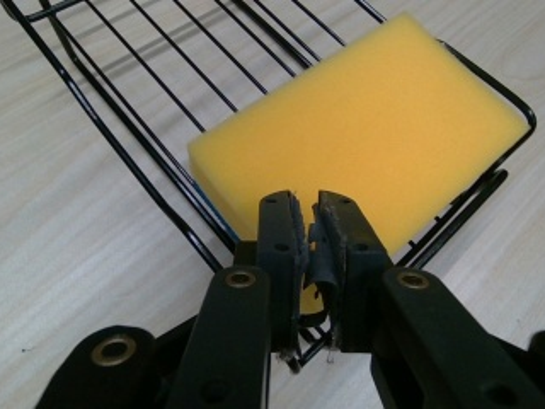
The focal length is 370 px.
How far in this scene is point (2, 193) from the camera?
17.5cm

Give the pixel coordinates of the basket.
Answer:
(527, 116)

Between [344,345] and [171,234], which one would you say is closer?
[344,345]

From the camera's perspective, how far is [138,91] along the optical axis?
20.6 cm

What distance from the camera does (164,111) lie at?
0.203 metres

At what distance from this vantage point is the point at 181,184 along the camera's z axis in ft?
0.610

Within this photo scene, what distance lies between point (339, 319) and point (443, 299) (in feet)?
0.078

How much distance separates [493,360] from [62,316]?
165 mm

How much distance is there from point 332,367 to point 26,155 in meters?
0.180

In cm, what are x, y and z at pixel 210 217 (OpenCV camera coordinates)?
(-3.0, 0.6, 18.1)

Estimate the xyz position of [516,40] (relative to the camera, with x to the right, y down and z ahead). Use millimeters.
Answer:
(172, -116, 258)

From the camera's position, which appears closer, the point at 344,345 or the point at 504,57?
the point at 344,345

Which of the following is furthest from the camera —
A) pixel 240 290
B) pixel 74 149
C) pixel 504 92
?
pixel 74 149

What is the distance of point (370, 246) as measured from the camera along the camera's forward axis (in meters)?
0.079

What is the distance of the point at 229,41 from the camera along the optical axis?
227mm

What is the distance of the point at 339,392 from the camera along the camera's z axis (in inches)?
6.37

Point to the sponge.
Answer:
(363, 128)

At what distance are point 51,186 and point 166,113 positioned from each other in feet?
0.224

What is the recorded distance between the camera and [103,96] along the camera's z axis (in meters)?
0.199
